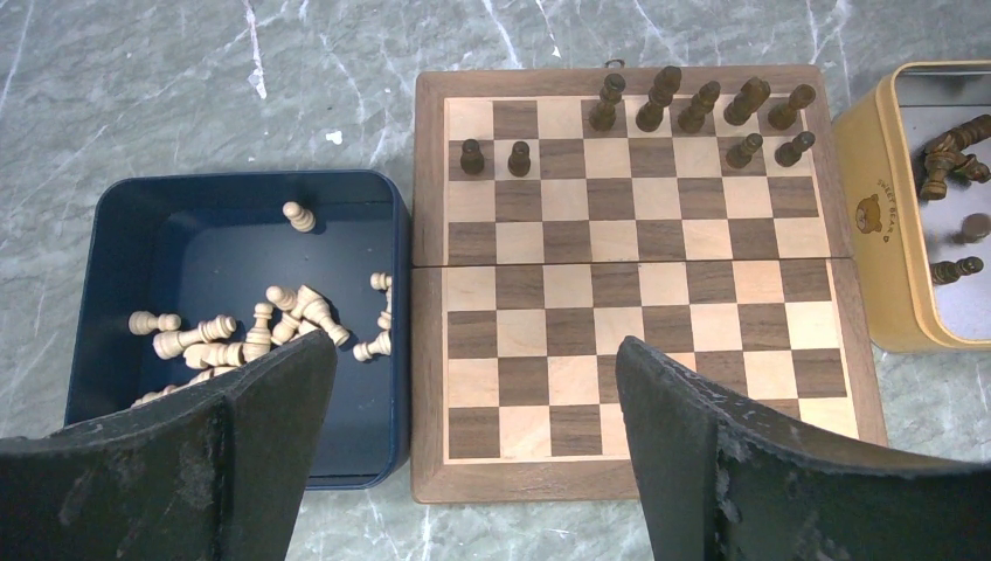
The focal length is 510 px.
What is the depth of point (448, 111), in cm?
35.0
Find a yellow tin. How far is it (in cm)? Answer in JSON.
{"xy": [923, 318], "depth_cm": 29.6}
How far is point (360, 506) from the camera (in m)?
0.319
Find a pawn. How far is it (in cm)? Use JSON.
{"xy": [789, 152], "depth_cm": 33.1}
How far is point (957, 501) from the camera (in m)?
0.044
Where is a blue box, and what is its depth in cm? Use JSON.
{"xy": [198, 244], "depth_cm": 35.5}
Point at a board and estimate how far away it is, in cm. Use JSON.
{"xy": [658, 246], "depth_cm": 32.8}
